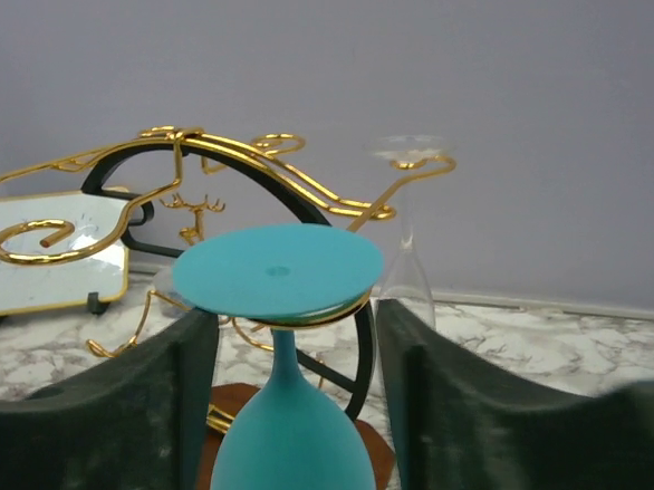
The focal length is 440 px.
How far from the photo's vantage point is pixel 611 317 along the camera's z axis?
1.869 feet

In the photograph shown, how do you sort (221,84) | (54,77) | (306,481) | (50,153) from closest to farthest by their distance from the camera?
(306,481) < (221,84) < (54,77) < (50,153)

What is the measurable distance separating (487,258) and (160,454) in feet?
1.947

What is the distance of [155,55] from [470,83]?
1.414 feet

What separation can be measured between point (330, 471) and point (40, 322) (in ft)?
2.057

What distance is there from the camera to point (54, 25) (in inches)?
25.03

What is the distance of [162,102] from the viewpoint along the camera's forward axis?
2.119 ft

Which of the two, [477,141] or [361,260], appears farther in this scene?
[477,141]

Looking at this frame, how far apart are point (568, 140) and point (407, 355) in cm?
53.2

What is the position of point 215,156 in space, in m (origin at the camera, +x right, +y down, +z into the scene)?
(-0.067, -0.053, 0.264)

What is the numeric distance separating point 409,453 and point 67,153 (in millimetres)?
804

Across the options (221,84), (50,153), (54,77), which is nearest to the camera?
(221,84)

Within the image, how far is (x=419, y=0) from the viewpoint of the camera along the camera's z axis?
510mm

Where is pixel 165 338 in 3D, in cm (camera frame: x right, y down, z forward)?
(-3.9, 2.3, 10.6)

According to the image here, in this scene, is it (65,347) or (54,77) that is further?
(54,77)

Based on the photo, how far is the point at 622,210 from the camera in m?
0.550

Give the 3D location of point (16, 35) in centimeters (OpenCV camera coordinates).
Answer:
(-47.4, -32.0, 65.8)

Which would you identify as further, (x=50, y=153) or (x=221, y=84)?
(x=50, y=153)

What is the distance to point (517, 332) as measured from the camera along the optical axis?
1.804 ft

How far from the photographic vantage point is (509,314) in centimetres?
58.4

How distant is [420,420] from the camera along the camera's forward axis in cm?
9.0

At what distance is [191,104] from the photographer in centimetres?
63.6

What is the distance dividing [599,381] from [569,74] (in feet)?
1.117
